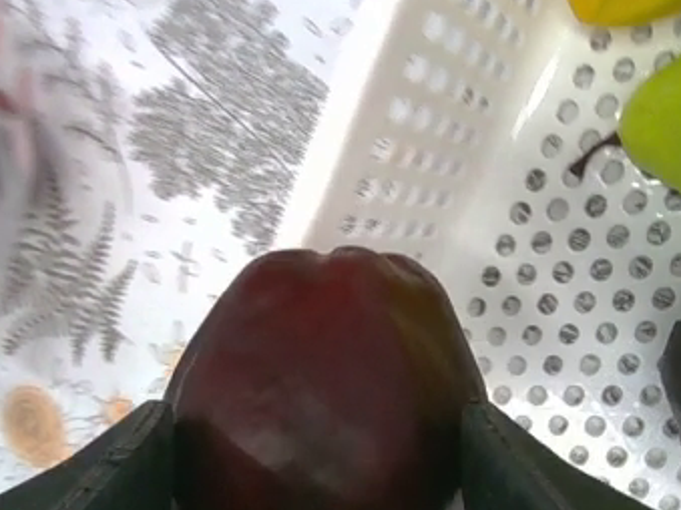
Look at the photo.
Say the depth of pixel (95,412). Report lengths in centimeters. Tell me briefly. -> 35.8 cm.
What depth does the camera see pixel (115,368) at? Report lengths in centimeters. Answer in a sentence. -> The camera is 35.1 cm from pixel (115,368).
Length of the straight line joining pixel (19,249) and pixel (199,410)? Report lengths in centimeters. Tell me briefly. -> roughly 27.4 cm
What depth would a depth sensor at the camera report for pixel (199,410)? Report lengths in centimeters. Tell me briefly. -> Approximately 13.1 cm.
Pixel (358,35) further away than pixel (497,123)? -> no
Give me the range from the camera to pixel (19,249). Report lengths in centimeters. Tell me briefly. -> Looks like 37.2 cm.
